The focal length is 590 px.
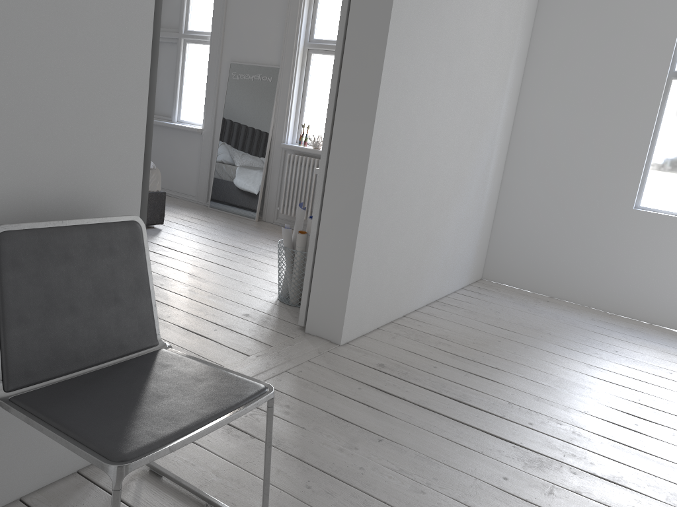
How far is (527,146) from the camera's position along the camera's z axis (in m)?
4.63

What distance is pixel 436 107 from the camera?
333 cm

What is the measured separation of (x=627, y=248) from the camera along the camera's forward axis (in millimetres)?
4333

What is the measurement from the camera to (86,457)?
1.09 meters

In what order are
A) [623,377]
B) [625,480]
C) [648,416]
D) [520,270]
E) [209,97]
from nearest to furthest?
[625,480], [648,416], [623,377], [520,270], [209,97]

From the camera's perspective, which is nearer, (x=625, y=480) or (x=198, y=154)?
(x=625, y=480)

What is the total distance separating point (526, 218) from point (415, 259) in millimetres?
1536

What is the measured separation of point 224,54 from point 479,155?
326 centimetres

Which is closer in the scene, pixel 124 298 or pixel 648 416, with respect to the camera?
pixel 124 298

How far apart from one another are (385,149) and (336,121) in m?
0.28

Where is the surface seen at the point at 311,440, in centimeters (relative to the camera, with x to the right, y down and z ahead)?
(-10, 67, 209)

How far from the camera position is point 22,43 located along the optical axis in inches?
52.1

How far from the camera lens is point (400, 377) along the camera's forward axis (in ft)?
8.96

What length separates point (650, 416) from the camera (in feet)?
8.91

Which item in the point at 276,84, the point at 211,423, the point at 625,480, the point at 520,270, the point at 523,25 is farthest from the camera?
the point at 276,84

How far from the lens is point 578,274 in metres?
4.54

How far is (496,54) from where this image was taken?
397 cm

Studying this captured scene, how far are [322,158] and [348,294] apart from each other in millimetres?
697

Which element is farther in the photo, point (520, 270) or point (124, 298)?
point (520, 270)

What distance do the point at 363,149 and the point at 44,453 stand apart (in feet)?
6.05

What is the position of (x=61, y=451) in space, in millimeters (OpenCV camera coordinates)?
(-794, 576, 1683)

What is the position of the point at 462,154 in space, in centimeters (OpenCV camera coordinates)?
(82, -64, 386)

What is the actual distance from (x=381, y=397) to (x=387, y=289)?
94cm
